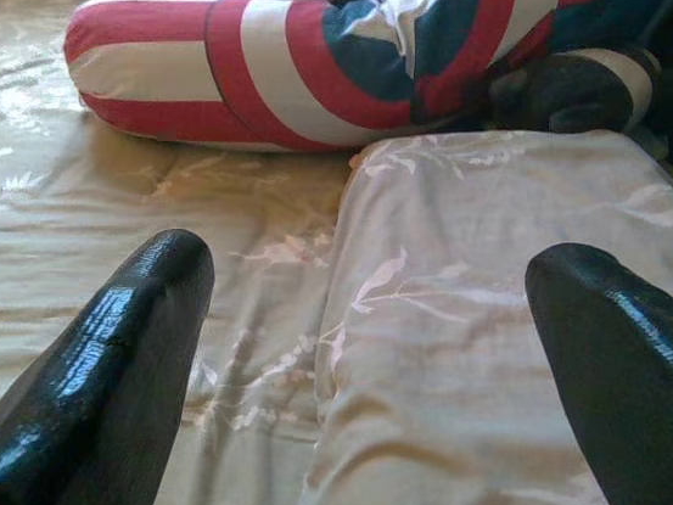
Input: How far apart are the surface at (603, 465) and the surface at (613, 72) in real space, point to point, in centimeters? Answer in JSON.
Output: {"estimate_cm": 65.3}
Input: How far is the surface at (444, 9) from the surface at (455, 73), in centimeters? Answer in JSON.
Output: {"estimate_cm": 8.0}
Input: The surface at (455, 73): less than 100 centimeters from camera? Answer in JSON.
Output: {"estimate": true}
